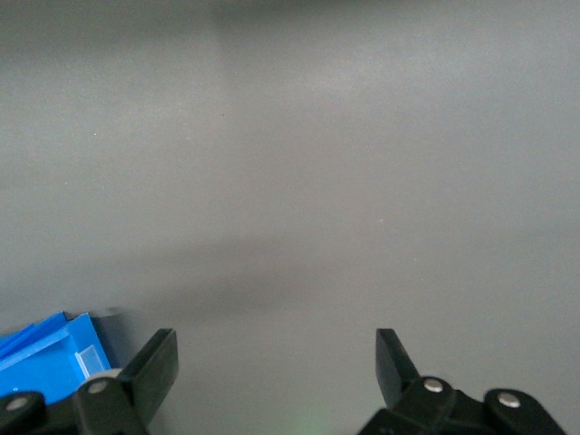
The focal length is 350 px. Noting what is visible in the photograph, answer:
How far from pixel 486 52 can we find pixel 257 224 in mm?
411

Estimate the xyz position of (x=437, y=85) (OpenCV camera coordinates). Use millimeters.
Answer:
(207, -191, 498)

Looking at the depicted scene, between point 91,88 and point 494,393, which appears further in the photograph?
point 91,88

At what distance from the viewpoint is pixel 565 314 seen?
0.587 metres

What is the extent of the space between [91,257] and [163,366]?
1.694ft

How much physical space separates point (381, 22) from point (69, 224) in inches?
22.04

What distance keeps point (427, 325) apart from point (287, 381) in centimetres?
26.3

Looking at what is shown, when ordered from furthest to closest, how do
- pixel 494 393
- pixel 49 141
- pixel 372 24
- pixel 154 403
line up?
1. pixel 49 141
2. pixel 372 24
3. pixel 154 403
4. pixel 494 393

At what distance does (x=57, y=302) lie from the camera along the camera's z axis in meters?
0.591

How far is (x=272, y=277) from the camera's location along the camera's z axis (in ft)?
1.888

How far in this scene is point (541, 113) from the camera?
1.661ft

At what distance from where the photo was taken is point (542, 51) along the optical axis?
486mm

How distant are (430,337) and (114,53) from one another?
0.667 metres

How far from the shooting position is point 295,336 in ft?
1.978

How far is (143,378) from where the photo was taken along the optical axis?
0.390 ft

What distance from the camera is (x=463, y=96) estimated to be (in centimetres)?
50.2

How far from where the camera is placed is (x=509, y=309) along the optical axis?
58.5 centimetres

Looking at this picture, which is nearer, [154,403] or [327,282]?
[154,403]

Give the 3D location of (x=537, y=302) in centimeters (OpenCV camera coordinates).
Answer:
(41.1, 14.0, 58.2)

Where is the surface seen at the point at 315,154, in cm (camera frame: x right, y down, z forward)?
(3.5, -9.6, 52.4)

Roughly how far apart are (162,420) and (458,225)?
632mm

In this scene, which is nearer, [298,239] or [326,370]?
[298,239]

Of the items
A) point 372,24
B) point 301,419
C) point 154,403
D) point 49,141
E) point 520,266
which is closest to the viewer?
point 154,403
